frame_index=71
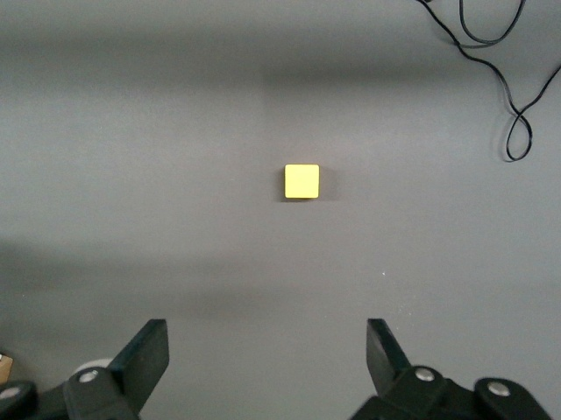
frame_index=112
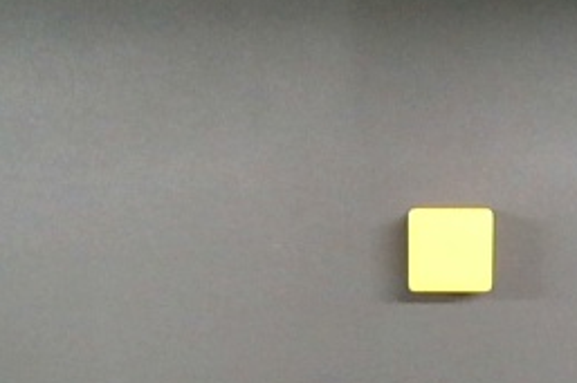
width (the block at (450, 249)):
5 centimetres
